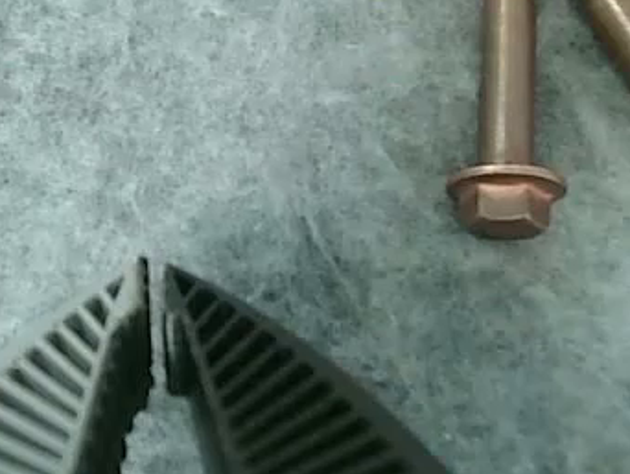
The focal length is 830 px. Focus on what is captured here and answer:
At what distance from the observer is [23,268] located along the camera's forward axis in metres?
0.148

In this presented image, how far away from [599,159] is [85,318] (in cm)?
10.1

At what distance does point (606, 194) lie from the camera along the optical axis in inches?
6.31

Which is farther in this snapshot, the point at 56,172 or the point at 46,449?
the point at 56,172

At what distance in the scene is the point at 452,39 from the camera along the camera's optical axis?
163mm

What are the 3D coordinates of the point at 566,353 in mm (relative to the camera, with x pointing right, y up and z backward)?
(45, -21, -155)

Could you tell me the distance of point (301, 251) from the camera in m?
0.153

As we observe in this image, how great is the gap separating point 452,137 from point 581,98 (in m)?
0.026

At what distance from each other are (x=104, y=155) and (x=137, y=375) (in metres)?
0.049

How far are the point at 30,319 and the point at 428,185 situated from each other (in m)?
0.077

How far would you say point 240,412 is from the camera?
0.101 metres

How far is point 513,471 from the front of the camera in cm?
15.0

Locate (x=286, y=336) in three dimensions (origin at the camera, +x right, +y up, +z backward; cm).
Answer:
(-0.4, -1.4, -11.4)

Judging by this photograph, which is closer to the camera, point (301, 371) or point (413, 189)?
point (301, 371)

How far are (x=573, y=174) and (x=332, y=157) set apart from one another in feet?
0.148

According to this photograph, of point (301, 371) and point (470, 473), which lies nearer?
point (301, 371)

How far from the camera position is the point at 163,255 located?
0.494 feet

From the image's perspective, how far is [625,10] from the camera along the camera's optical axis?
0.154m

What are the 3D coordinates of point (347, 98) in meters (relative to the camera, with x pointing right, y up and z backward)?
(0.006, 0.026, -0.159)

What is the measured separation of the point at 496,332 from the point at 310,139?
0.049 m

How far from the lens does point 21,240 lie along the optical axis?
148 mm
